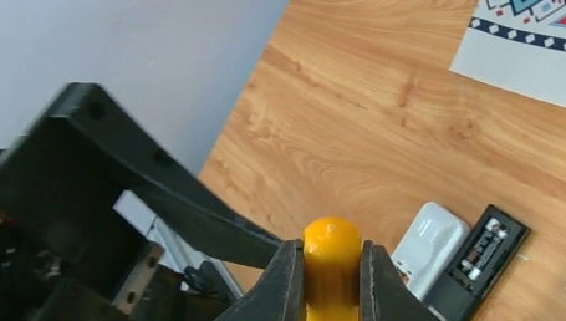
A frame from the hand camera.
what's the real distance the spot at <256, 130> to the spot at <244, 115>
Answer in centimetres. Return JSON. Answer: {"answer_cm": 5.0}
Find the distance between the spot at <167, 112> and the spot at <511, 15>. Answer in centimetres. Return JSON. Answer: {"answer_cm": 52.9}
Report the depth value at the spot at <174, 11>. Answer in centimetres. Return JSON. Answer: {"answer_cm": 77.1}
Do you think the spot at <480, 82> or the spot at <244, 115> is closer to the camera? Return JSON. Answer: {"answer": "spot at <480, 82>"}
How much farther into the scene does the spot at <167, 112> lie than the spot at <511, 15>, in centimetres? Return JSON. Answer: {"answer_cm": 38.2}
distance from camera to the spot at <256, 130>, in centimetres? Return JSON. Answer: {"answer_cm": 72.7}
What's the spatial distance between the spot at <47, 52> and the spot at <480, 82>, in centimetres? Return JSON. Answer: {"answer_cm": 55.7}
